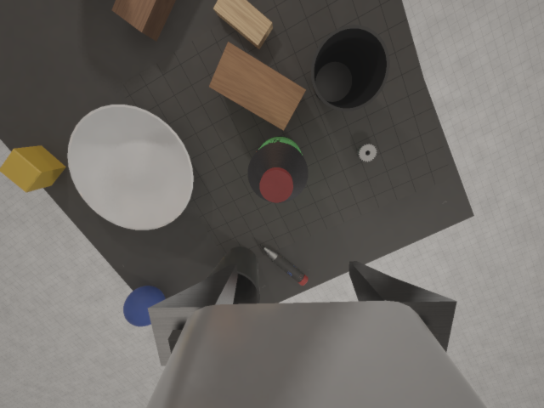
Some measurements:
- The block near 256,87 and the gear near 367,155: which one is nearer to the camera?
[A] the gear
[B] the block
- B
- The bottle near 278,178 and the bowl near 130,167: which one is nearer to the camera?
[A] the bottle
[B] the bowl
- A
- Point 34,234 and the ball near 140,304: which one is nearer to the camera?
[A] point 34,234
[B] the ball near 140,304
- B
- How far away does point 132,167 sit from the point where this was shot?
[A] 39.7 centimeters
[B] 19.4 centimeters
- A
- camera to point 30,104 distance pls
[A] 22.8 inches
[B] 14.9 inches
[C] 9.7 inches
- B
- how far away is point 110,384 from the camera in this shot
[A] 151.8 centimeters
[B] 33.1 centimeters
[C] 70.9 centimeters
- A
